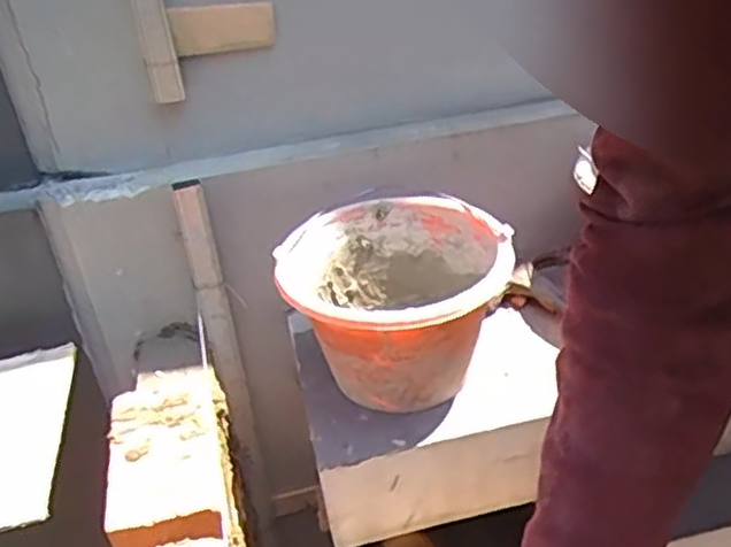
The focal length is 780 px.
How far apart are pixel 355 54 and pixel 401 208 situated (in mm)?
253

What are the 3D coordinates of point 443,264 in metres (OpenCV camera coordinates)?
(0.094, -0.010, 0.938)

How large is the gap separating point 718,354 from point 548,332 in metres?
0.601

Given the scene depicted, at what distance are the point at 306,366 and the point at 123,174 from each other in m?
0.310

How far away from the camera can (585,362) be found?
0.373 metres

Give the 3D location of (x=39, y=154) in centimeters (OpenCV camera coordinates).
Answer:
(-38.9, -14.2, 92.7)

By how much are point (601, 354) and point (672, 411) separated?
41 mm

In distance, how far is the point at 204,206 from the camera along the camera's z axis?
0.896 meters

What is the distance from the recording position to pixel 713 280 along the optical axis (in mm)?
350

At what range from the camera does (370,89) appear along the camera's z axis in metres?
1.018

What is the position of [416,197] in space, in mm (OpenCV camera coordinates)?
(60, -90, 914)

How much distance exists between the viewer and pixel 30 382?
87.3 centimetres

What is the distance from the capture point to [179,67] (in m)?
0.874

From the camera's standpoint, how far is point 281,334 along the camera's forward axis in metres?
1.044

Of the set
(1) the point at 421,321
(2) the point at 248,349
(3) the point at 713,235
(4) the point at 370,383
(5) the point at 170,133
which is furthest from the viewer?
(2) the point at 248,349

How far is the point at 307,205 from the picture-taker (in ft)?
3.160

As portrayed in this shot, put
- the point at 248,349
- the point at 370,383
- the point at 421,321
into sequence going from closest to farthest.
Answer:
the point at 421,321, the point at 370,383, the point at 248,349

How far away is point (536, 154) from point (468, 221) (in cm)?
16.3

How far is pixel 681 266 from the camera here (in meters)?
0.348

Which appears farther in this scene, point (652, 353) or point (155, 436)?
point (155, 436)

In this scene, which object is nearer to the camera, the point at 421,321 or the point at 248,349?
the point at 421,321

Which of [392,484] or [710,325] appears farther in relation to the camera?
[392,484]

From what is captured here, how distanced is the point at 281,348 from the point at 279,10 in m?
0.436
